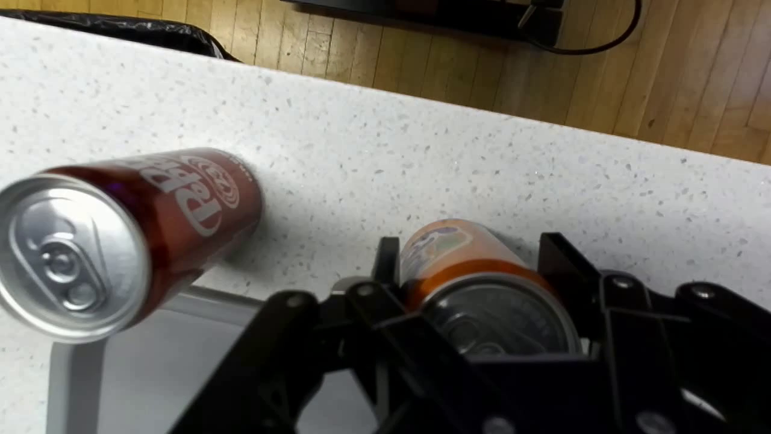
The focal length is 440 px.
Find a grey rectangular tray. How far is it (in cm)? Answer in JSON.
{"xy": [127, 380], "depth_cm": 26.2}
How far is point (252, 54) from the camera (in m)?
1.098
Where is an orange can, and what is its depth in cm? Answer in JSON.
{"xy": [483, 297], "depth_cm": 12.8}
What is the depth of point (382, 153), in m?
0.230
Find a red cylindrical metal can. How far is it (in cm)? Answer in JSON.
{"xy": [118, 226], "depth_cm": 13.8}
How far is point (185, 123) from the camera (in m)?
0.232
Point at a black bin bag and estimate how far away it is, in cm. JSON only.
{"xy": [172, 35], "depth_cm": 58.1}
